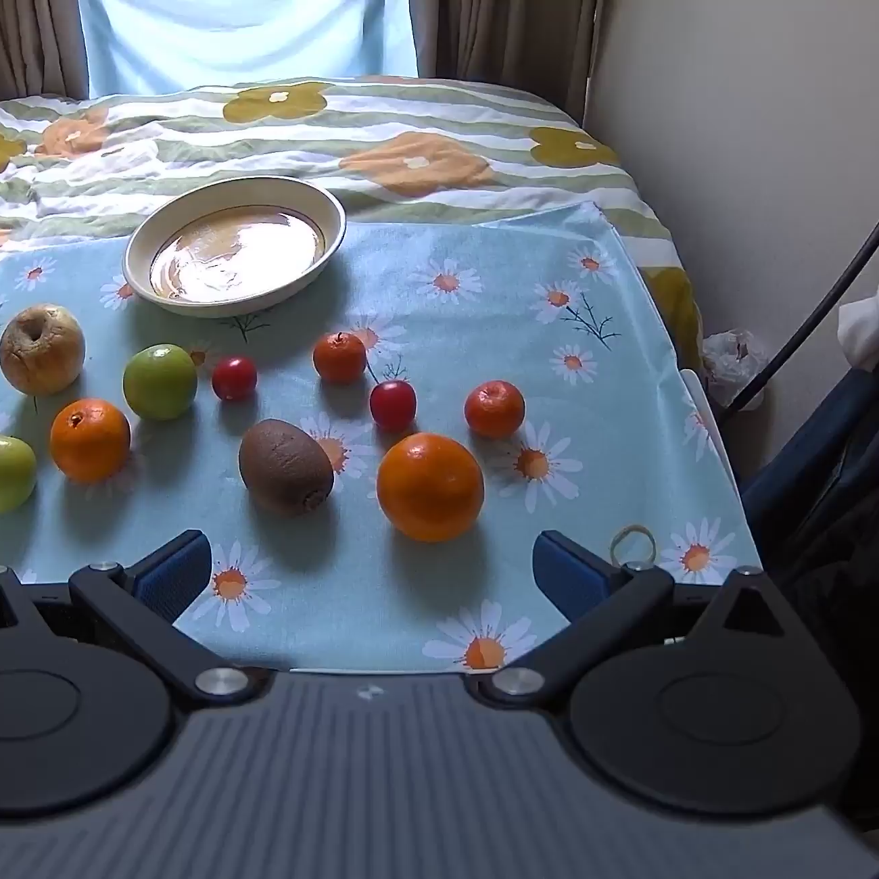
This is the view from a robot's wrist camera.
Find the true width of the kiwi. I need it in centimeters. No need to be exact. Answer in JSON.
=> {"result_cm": 5}
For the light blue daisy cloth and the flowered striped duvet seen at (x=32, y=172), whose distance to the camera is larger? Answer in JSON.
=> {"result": "flowered striped duvet"}
